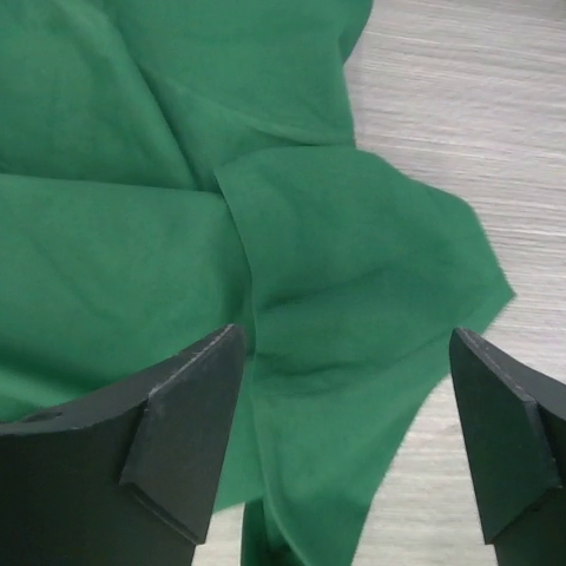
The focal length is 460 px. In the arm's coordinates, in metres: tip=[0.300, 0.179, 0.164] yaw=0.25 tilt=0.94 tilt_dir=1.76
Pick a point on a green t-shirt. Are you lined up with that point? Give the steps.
Green t-shirt: pixel (177, 188)
Where the gripper would land, going straight down: (330, 327)
Gap right in the picture ≈ -0.092 m
Gap up in the picture ≈ 0.083 m
Picture right, in the arm's axes = (cos(yaw), sin(yaw)) = (cos(0.25), sin(0.25)) = (0.969, 0.247)
Picture up, in the arm's axes = (-sin(yaw), cos(yaw)) = (-0.247, 0.969)
Move = gap right · picture right + gap up · picture up = -0.092 · (0.969, 0.247) + 0.083 · (-0.247, 0.969) = (-0.110, 0.058) m
New position = tip + move = (0.300, 0.179) + (-0.110, 0.058) = (0.190, 0.237) m
Distance to move = √((-0.110)² + 0.058²) = 0.124 m
Lined up (within 0.02 m)? 0.124 ≥ 0.02, so no
